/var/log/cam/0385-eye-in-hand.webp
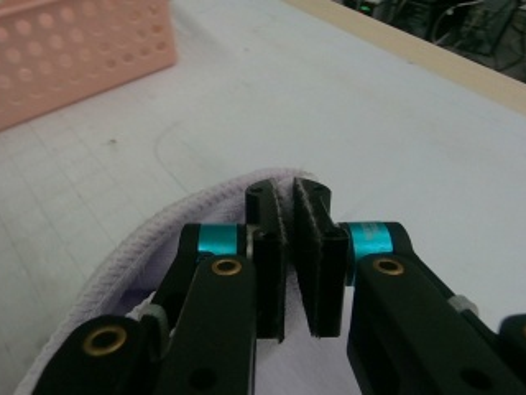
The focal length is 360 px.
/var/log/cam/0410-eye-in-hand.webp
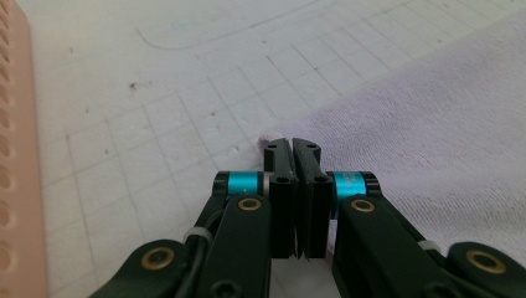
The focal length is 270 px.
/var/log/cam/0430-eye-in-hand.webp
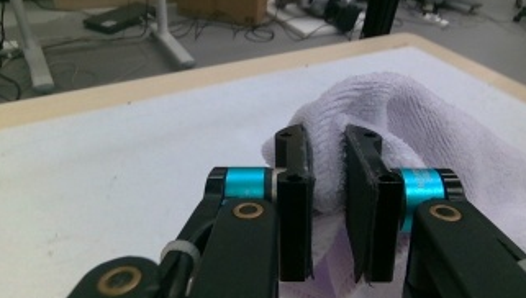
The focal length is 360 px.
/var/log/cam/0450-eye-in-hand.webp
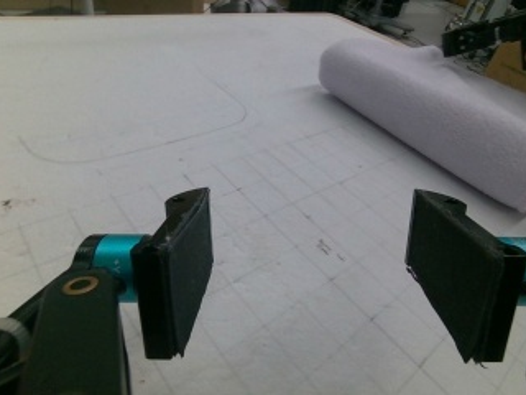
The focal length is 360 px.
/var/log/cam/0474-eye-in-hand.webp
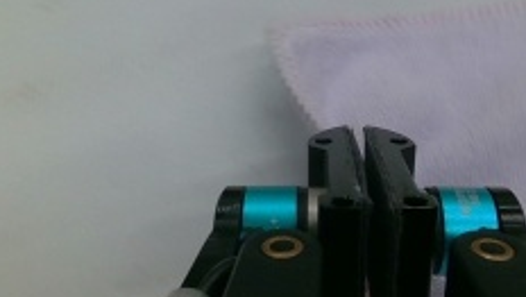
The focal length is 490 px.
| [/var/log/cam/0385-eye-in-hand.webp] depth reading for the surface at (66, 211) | 22.6 centimetres |
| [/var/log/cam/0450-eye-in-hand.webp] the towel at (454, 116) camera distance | 23.2 centimetres |
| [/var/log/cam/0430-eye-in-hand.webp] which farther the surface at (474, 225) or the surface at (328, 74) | The surface at (328, 74) |
